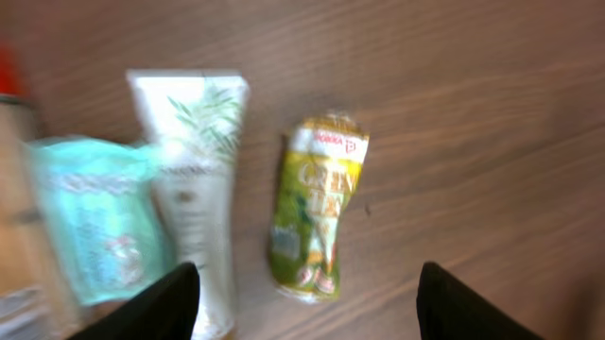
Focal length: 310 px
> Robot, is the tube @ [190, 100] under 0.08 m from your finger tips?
no
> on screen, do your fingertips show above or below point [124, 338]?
above
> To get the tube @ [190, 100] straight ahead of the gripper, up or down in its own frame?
up
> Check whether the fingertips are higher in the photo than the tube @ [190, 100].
no
